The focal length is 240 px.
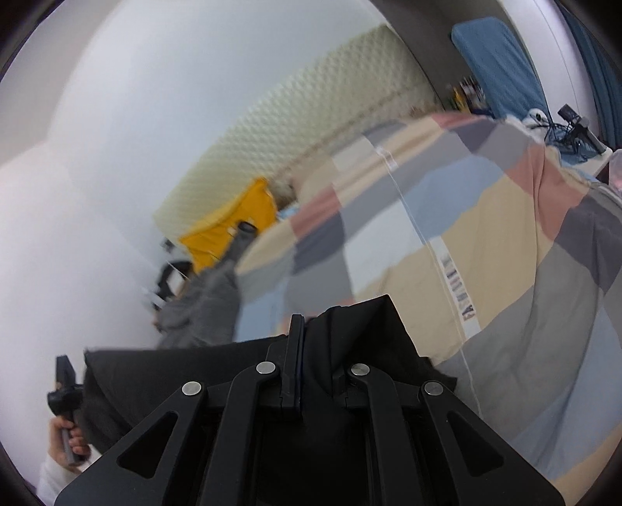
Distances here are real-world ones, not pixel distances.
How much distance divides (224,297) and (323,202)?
17.84 inches

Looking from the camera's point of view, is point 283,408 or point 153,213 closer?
point 283,408

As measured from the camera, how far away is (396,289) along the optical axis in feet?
1.382

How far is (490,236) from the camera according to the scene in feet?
1.086

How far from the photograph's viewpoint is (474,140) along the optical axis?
1.628ft

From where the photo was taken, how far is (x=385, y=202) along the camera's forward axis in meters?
0.585

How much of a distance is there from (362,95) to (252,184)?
26.95 inches

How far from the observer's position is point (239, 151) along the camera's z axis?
1090mm

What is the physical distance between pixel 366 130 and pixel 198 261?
3.659 ft

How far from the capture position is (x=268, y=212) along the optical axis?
1078mm

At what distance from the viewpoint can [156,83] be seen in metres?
0.884

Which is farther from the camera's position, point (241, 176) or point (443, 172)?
point (241, 176)

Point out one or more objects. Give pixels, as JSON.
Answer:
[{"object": "dark cloth", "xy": [350, 330]}]

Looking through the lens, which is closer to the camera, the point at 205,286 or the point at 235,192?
the point at 205,286

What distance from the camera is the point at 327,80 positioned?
2.860 feet

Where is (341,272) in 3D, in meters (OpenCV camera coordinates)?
(0.078, 0.031, 0.558)

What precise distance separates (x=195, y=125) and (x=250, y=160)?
1.351ft

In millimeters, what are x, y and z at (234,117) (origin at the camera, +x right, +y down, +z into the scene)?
(-387, -739, 1047)
